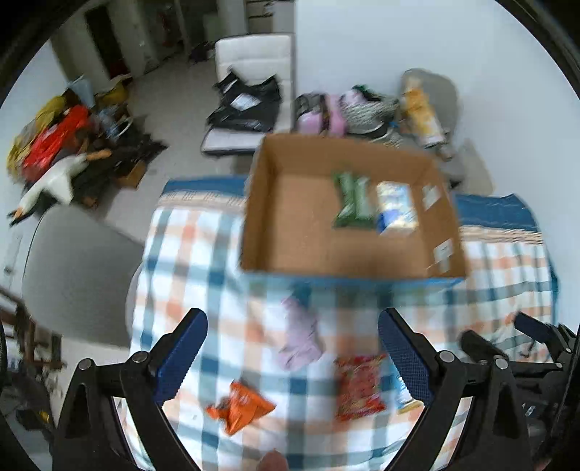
Point to a white chair. Write not visible for anything that's not in the picture. -> <254, 62>
Point to the open cardboard box, then give the depth in mm. Write not visible for anything that's not in the picture. -> <268, 217>, 400 mm
How far is the spot at <316, 223> from where the picture was taken in mm? -> approx. 397 mm
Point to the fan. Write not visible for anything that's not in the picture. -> not visible
How do the spot at <470, 328> and the spot at <372, 396> compare, which is closer to the camera? -> the spot at <372, 396>
